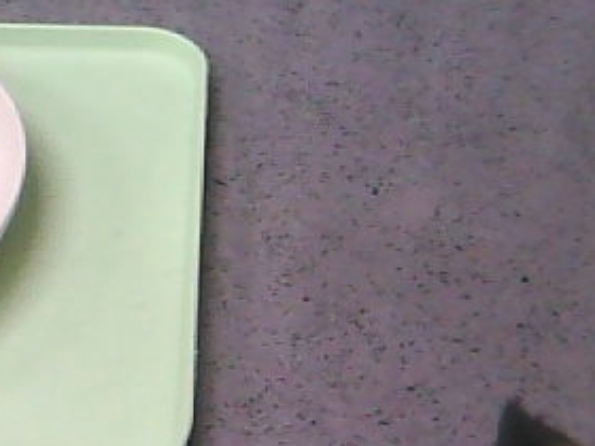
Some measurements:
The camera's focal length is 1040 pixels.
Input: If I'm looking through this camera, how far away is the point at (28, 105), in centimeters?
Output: Approximately 46.1cm.
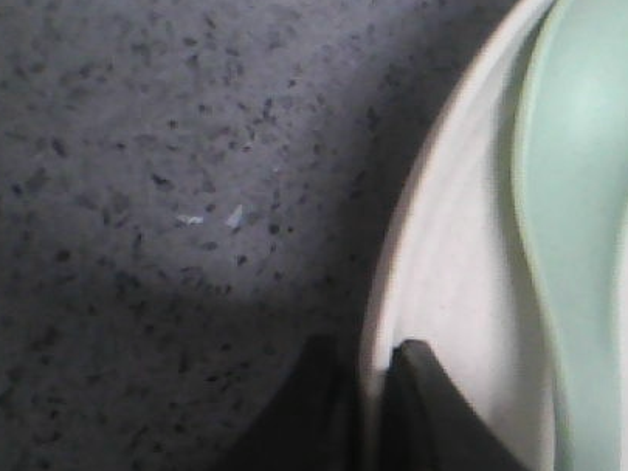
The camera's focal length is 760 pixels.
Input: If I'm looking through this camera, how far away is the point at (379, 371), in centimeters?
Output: Approximately 11.8cm.
